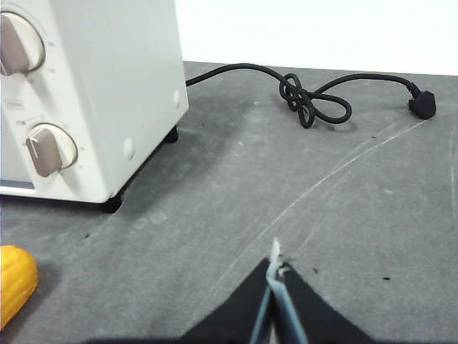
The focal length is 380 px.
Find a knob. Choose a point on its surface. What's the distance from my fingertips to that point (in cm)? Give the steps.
Where the fingertips would meet: at (274, 267), depth ≈ 13.4 cm
Knob: at (21, 44), depth ≈ 23.3 cm
Forward = object depth - fingertip depth = 23.3 - 13.4 = 9.9 cm
Right of the fingertips ≈ -15.7 cm
Down from the fingertips ≈ -11.8 cm
Total distance = √(forward² + right² + down²) = √(9.9² + (-15.7)² + (-11.8)²) = 22.0 cm
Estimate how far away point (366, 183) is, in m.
0.39
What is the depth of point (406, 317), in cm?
25.3
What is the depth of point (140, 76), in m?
0.33
